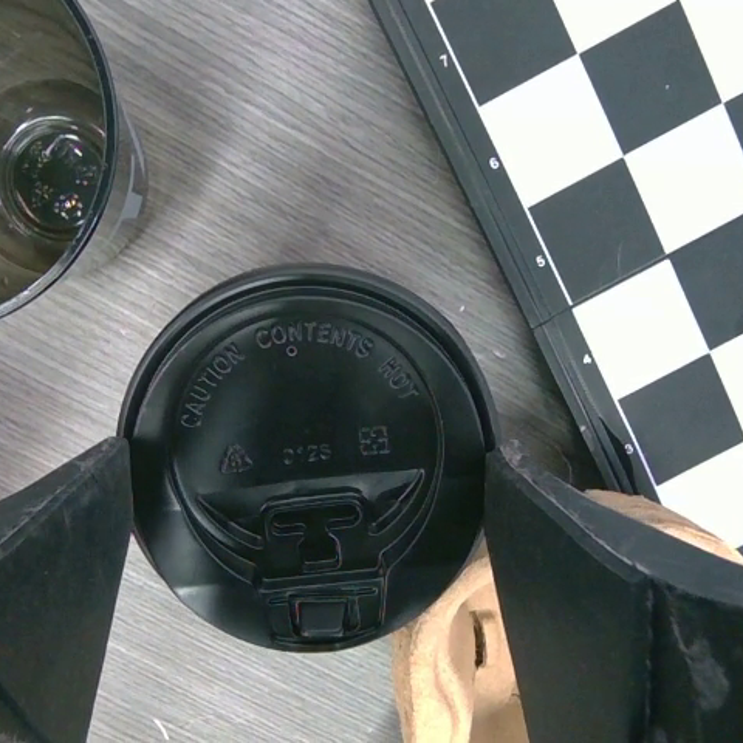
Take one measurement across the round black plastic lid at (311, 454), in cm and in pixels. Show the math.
Actual size ≈ 8.2 cm
Endpoints: (281, 267), (343, 649)
Apparent size = √((343 - 281)² + (649 - 267)²) = 387 px
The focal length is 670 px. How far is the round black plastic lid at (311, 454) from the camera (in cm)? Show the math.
Depth = focal length · actual size / apparent size = 670 · 8.2 / 387 = 14.2 cm
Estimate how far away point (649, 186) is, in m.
0.218
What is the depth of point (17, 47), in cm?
19.1
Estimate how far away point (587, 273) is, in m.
0.222
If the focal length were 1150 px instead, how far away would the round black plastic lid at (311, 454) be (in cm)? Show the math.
Depth = focal length · actual size / apparent size = 1150 · 8.2 / 387 = 24.4 cm
